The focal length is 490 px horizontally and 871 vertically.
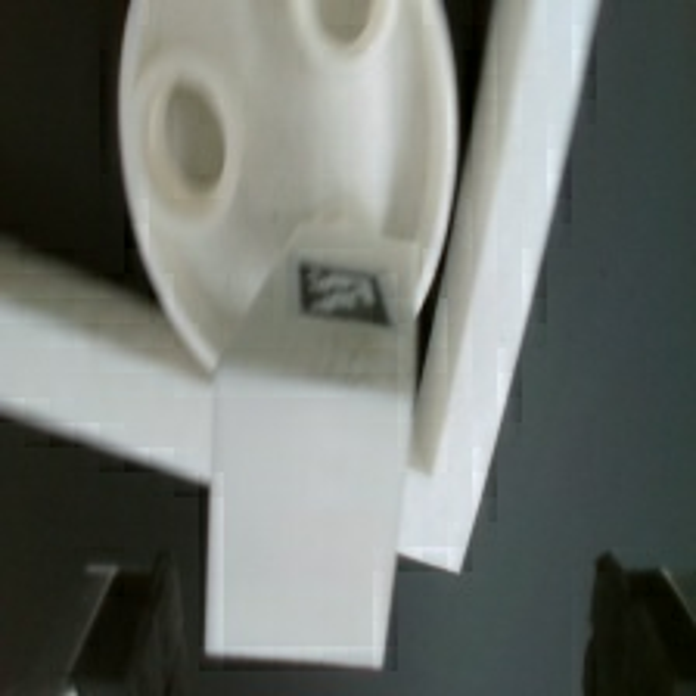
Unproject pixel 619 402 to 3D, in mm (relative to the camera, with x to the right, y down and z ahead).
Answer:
(112, 14, 208)

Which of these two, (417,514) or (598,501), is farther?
(598,501)

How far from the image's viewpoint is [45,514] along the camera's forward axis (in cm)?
18.8

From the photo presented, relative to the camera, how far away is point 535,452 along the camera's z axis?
0.208 m

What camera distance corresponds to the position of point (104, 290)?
16.6cm

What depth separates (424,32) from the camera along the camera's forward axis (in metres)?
0.156

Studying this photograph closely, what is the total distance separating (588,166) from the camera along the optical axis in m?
0.186

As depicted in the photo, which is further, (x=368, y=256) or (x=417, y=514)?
(x=417, y=514)

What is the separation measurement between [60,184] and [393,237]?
0.372 feet

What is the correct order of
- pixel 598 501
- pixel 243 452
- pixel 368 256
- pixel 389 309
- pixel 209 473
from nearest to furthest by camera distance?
pixel 243 452 → pixel 389 309 → pixel 368 256 → pixel 209 473 → pixel 598 501

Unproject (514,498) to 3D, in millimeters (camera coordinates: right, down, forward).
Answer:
(69, 38, 211)

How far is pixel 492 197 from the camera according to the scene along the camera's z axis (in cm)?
15.3

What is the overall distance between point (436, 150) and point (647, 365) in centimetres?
11.2

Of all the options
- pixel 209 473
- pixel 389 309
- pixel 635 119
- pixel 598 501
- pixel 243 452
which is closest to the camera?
pixel 243 452

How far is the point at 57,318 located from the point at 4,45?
0.056m

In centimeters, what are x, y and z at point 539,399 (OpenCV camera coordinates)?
(7.7, 1.3, 20.3)

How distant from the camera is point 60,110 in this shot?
0.162 metres

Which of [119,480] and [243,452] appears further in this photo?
[119,480]

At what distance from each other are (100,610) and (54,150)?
12.5 cm

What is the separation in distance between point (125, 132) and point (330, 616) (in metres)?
0.104

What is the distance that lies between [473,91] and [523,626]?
139mm

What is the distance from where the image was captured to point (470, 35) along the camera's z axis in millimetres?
168

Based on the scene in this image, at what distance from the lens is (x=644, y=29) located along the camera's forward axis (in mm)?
179
